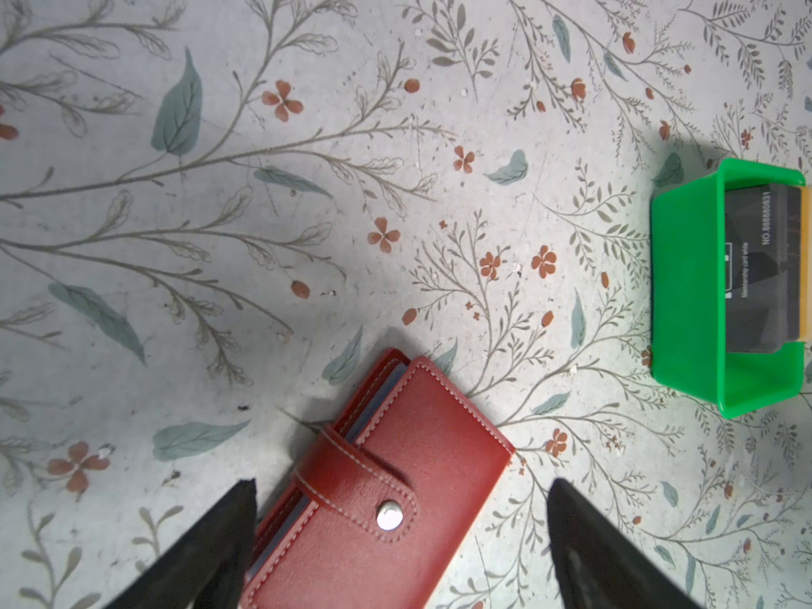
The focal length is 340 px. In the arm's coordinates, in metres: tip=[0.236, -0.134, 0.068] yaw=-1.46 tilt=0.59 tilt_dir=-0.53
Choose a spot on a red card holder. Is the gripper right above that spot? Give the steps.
Red card holder: at (376, 507)
Where the gripper would land: (359, 450)
Offset right in the image ~ 0.006 m
Offset up in the image ~ -0.020 m
Image right, in the arm's axes = (cos(yaw), sin(yaw)) = (cos(-1.46), sin(-1.46)) = (0.111, -0.994)
Image up, in the arm's axes = (-sin(yaw), cos(yaw)) = (0.994, 0.111)
Move = offset right * image right + offset up * image up = 0.006 * (0.111, -0.994) + (-0.020) * (0.994, 0.111) = (-0.019, -0.008) m
Goal = tip + move = (0.236, -0.134) + (-0.019, -0.008) = (0.217, -0.142) m
Distance to move = sqrt((-0.019)**2 + (-0.008)**2) = 0.021 m
Lined up (within 0.02 m)? 0.021 >= 0.02, so no
